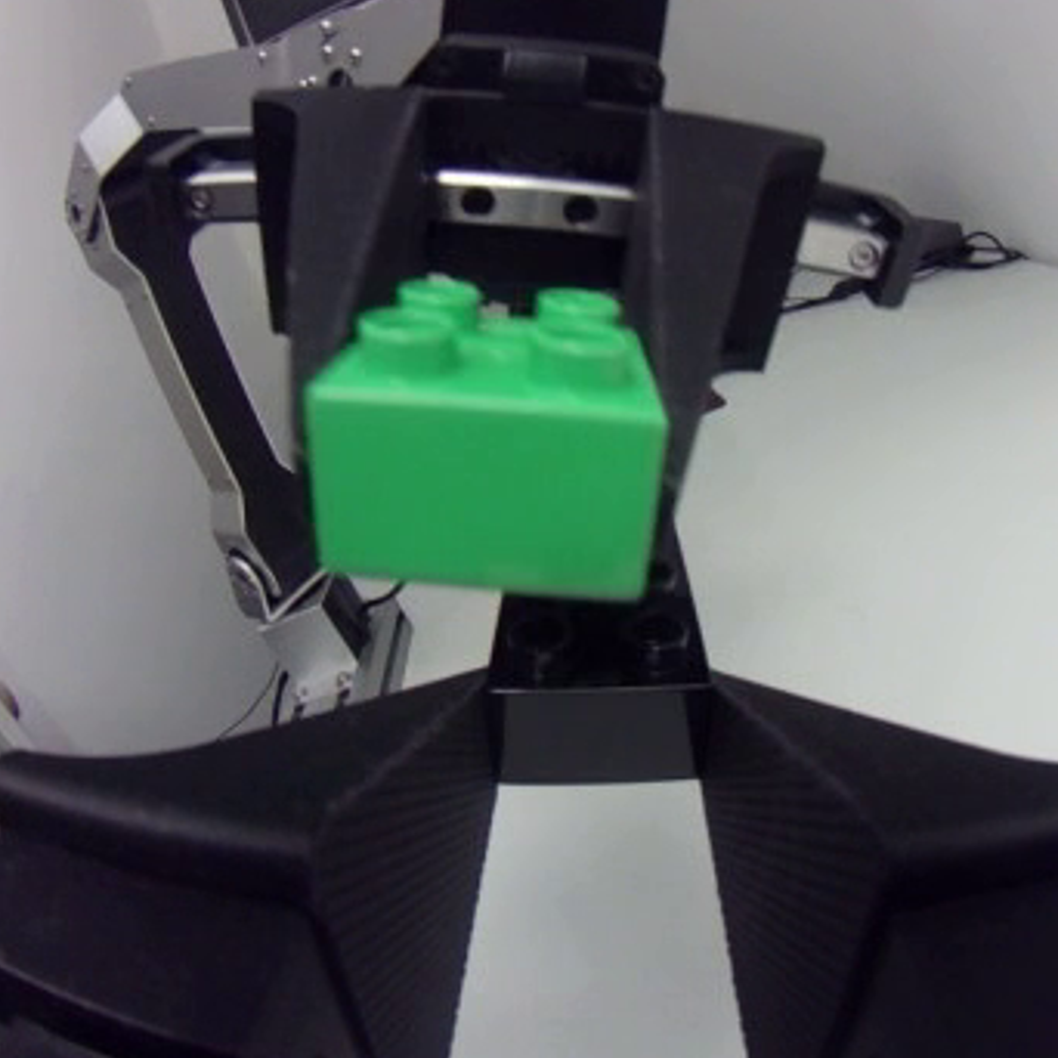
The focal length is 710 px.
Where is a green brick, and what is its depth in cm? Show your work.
Pixel: (484, 416)
Edges: (308, 423), (663, 449)
Apparent size = sqrt((663 - 308)^2 + (449 - 423)^2) = 356 px
True size: about 3.1 cm
Depth = focal length * true size / apparent size = 710 * 3.1 / 356 = 6.2 cm
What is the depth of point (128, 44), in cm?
138.2
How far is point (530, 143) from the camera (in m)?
0.123
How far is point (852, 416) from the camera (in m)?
0.629
